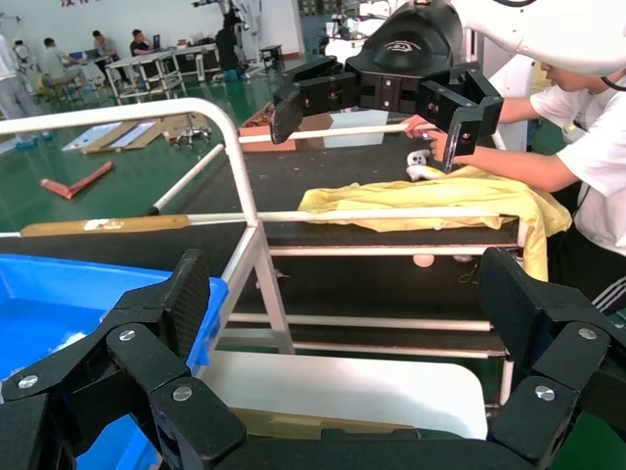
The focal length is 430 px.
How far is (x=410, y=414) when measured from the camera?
678mm

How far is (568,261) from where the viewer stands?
1.210 meters

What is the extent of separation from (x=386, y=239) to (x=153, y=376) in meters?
1.061

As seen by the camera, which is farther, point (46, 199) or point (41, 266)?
point (46, 199)

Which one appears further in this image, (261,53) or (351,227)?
(261,53)

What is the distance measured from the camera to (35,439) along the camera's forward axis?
0.078 metres

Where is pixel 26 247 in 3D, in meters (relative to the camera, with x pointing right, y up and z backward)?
(-0.631, -0.027, -0.939)

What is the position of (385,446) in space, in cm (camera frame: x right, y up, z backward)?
(1.2, -3.6, -7.1)

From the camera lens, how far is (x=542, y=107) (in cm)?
132.8

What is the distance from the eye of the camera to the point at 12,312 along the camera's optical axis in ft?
2.090

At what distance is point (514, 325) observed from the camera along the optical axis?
13.1 centimetres

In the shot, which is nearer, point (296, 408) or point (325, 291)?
point (296, 408)

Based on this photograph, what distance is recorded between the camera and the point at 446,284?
1514mm

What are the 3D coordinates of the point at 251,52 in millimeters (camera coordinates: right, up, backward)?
(-932, 2788, -6532)

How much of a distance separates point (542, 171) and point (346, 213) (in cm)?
49.7

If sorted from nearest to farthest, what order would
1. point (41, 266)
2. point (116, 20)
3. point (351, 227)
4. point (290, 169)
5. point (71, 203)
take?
point (41, 266) < point (351, 227) < point (290, 169) < point (71, 203) < point (116, 20)

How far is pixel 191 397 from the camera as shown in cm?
8.5

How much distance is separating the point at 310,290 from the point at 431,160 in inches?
24.42

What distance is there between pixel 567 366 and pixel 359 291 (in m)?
1.441

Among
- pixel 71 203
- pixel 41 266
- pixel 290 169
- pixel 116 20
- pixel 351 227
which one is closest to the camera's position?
pixel 41 266

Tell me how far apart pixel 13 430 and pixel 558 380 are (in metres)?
0.108

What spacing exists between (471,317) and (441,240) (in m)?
0.409

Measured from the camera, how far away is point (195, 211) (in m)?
1.442
